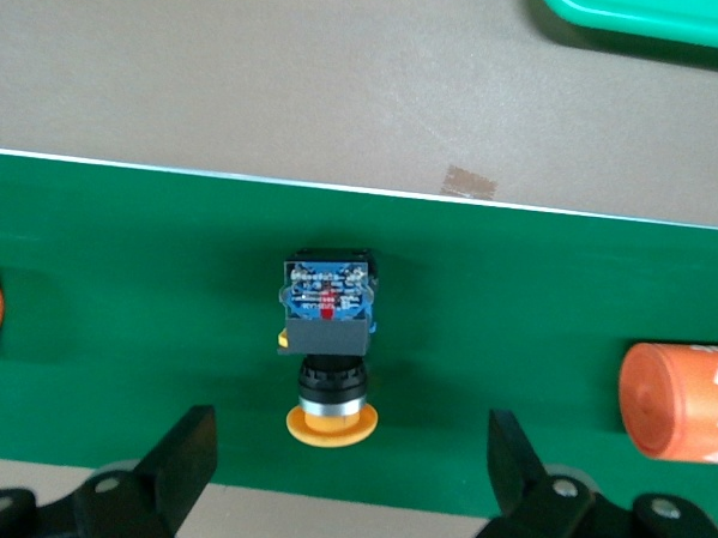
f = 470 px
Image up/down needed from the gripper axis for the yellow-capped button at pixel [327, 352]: up
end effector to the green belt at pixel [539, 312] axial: 4.1 centimetres
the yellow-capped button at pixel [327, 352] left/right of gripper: left
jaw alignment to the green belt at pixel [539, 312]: right by 7.8 centimetres / up by 2.9 centimetres
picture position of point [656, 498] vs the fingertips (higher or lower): lower
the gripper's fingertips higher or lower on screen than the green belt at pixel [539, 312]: lower
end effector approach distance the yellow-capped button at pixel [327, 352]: 1.5 centimetres
